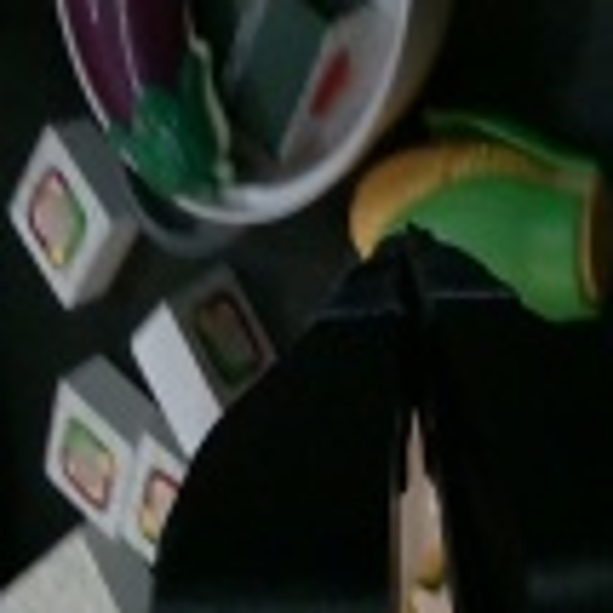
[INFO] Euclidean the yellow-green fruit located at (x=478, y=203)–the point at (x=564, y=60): 0.040 meters
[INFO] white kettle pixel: no white kettle visible
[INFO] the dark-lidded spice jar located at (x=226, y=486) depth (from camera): not visible
